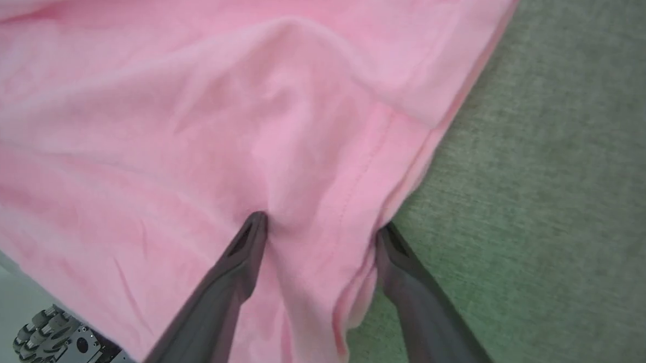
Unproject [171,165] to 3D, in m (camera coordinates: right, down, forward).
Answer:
(-0.063, -0.007, 0.112)

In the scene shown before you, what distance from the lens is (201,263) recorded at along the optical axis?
0.113 m

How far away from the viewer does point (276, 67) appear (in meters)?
0.098

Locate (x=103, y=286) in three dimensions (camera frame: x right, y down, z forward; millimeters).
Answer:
(-105, 50, 123)

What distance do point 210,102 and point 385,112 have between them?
0.067m

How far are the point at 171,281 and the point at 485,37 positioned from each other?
0.150m

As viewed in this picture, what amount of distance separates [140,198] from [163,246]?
0.024 meters

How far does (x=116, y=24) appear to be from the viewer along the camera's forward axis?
0.116m

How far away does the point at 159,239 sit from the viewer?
0.386 ft

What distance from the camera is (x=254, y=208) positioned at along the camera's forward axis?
107mm

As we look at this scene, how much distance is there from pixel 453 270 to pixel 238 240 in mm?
75

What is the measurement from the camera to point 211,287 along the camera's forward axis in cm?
7.0

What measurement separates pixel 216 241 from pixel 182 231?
0.017 meters

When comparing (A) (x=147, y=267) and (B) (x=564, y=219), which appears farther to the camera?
(A) (x=147, y=267)

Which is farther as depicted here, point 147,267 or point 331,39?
point 147,267

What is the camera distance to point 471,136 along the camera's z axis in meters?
0.090

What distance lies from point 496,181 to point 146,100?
0.448ft

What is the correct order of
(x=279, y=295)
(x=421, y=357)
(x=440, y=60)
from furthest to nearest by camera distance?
(x=279, y=295) → (x=440, y=60) → (x=421, y=357)

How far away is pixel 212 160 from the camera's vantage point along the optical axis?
0.359ft

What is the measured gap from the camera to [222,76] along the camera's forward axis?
10.1 cm

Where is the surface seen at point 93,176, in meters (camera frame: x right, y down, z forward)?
(-0.108, -0.003, 0.123)

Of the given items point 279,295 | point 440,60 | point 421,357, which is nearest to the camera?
point 421,357

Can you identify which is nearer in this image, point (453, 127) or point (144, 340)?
point (453, 127)
